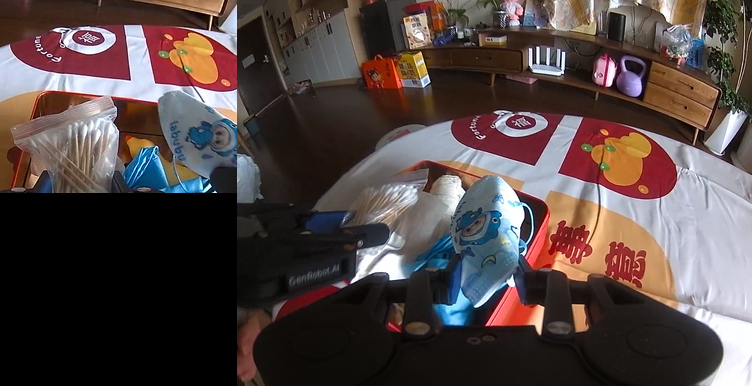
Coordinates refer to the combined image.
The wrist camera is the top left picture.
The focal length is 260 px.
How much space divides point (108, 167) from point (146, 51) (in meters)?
0.356

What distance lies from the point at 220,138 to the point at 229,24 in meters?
1.850

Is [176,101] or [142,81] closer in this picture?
[176,101]

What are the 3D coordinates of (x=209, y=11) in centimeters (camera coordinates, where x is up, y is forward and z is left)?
(57.7, 167.1, -63.2)

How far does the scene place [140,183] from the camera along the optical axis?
0.733ft

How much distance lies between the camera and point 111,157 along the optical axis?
15.7cm

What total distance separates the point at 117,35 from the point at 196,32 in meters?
0.204

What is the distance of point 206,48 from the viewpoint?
21.27 inches

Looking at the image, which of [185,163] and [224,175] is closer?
[224,175]

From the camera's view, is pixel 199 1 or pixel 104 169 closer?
pixel 104 169

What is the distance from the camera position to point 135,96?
1.262ft

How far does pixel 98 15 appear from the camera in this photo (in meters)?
1.662

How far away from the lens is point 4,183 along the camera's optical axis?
9.62 inches

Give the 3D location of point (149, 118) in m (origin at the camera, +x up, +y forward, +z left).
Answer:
(-0.025, 0.303, -0.036)

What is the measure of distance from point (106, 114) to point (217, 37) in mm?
514

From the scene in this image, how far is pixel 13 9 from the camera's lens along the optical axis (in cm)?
160.0

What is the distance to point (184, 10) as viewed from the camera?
6.147 ft
